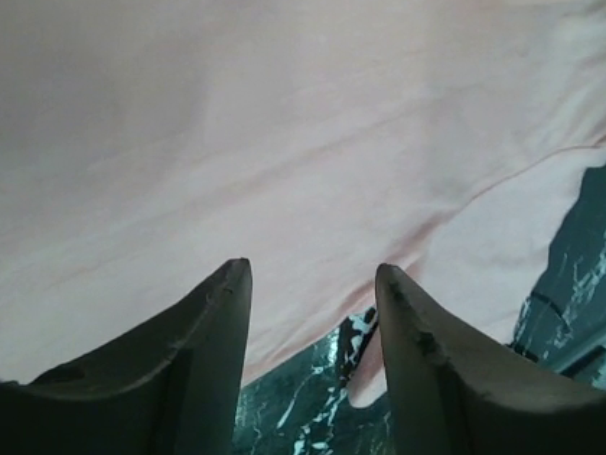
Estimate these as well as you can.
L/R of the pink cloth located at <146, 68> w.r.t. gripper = Left
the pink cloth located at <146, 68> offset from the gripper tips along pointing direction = 0.056 m
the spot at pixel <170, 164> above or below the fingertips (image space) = Above
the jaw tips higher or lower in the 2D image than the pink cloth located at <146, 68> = Lower
